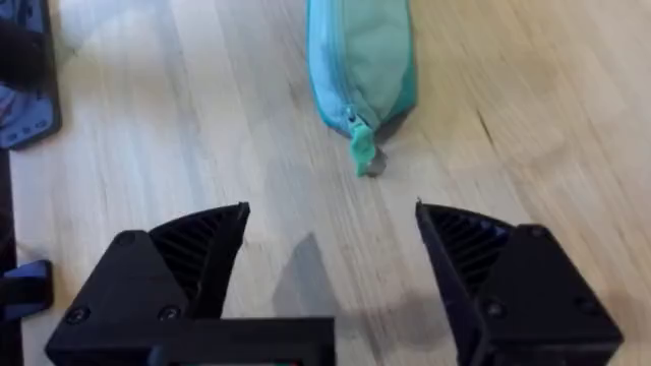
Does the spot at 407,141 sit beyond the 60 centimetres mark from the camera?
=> Nope.
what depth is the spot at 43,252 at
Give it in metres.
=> Depth: 0.360 metres.
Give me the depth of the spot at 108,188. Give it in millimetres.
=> Around 356 millimetres.
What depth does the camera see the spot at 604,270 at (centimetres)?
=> Its depth is about 24.2 centimetres.
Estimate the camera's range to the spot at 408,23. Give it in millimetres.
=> Depth: 271 millimetres.
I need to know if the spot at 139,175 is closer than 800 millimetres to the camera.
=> Yep.
